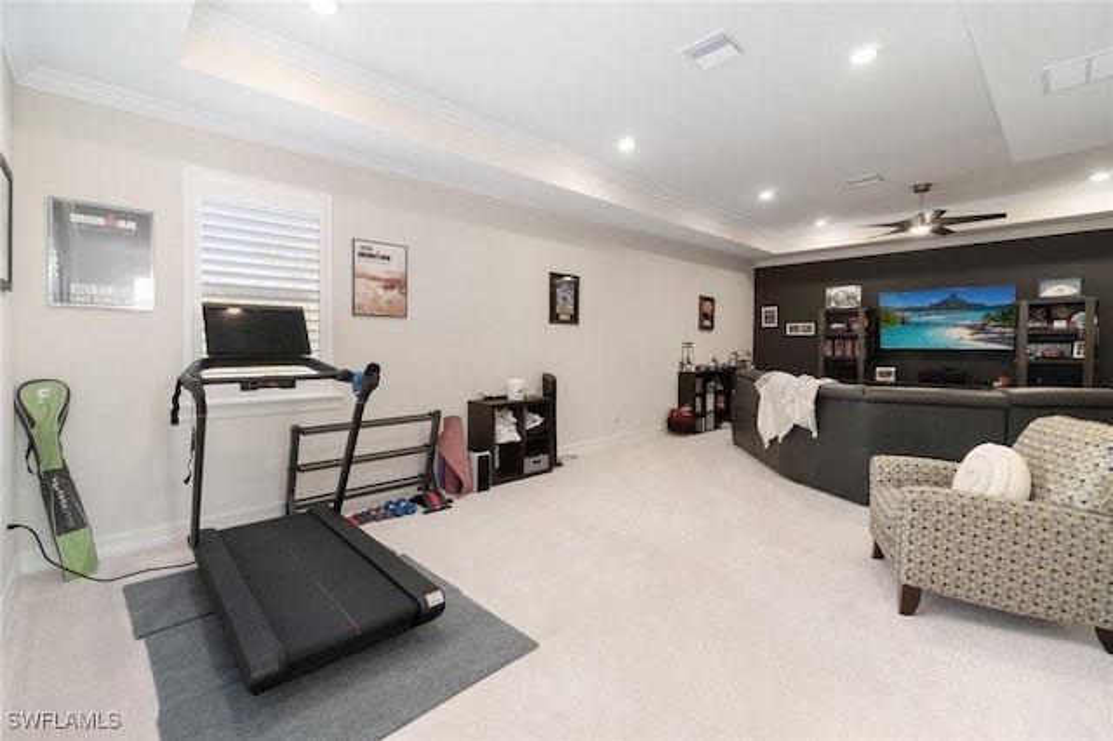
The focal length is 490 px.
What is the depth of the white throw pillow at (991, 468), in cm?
235.0
